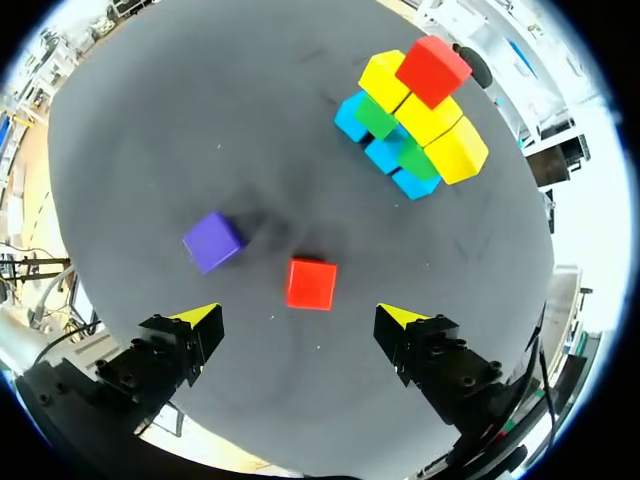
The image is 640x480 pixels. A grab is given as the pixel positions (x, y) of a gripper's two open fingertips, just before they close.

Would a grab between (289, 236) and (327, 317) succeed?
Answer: Yes

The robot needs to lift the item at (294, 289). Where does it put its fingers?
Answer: [[271, 276], [340, 284]]

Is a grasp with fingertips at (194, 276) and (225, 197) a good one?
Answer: Yes

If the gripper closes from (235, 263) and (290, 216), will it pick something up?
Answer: No

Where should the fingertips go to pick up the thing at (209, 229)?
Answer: [[193, 264], [248, 221]]

